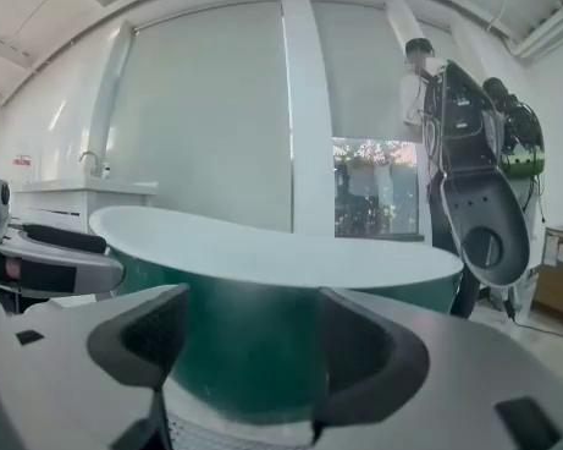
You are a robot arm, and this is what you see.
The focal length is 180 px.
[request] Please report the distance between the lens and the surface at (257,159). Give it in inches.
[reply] About 40.9 in from the camera.
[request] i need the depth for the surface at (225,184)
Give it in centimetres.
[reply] Roughly 105.4 cm.
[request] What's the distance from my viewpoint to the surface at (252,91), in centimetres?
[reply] Depth: 96.6 cm.
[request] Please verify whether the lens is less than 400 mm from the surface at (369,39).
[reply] no
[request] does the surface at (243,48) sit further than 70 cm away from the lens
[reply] yes
